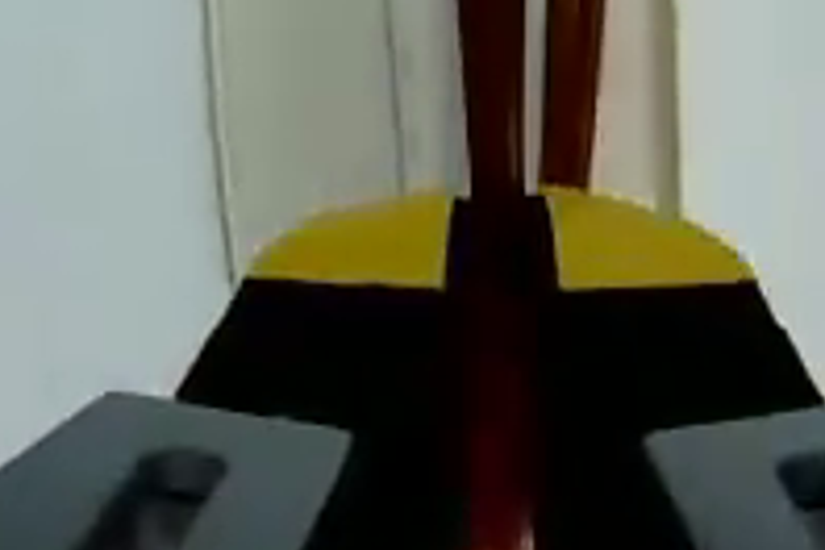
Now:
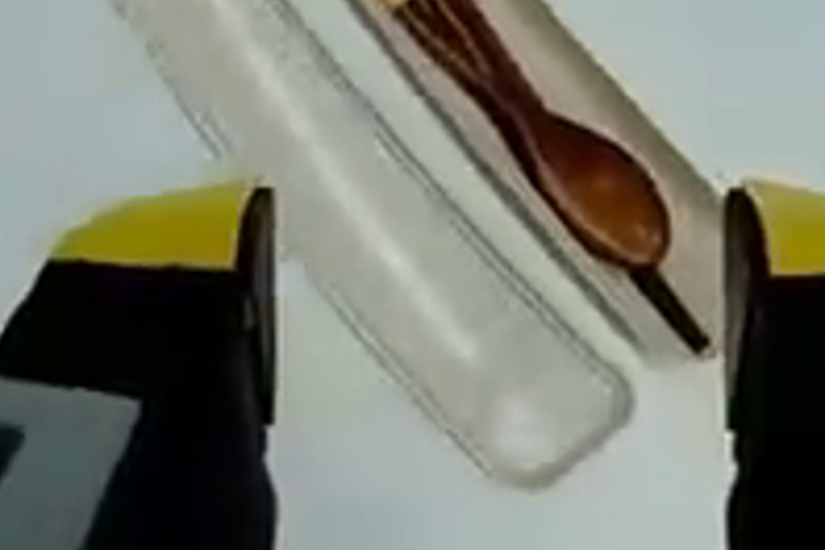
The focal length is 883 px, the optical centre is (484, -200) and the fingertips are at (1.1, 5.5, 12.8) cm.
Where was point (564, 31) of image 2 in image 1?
[669, 102]
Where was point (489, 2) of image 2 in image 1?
out of view
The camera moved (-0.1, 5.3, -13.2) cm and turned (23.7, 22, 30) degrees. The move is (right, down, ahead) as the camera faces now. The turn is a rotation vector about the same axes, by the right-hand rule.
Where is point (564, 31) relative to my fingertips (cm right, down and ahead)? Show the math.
In image 1: (669, 102)
Lens distortion: noticeable, but triangulation still works here
Corrected for the turn = (669, 102) rotated by (-23.7, -22, -30) degrees = (600, 483)
Shift in y = 483 − 31 = 452 px
Pixels from centre = 483 − (-200) = 683 px
Depth = (focal length × move down − pixels from centre × move ahead) ÷ shift = (883 × 5.3 − 683 × (-13.2)) ÷ 452 = (4679.9 − (-9015.6)) ÷ 452 = 13695.5 ÷ 452 = 30.3 cm
Right of the camera ≈ 2.8 cm
Down from the camera ≈ 8.1 cm
From the fingertips = (right, down, depth) − fingertips = (2.8, 8.1, 30.3) − (1.1, 5.5, 12.8) = (1.7, 2.6, 17.5) cm
If I closed now, would that point be between the fingertips? no
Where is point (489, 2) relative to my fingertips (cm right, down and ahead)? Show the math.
In image 1: out of view, so can't triangulate
Estimated depth ≈ 32.2 cm
Right of the camera = (x − centre x) × depth ÷ focal length = (489 − 484) × 32.2 ÷ 883 = 0.2 cm
Down from the camera = (y − centre y) × depth ÷ focal length = (2 − (-200)) × 32.2 ÷ 883 = 7.4 cm
From the fingertips = (right, down, depth) − fingertips = (0.2, 7.4, 32.2) − (1.1, 5.5, 12.8) = (-0.9, 1.9, 19.4) cm
If I closed now, would that point be between the fingertips? no
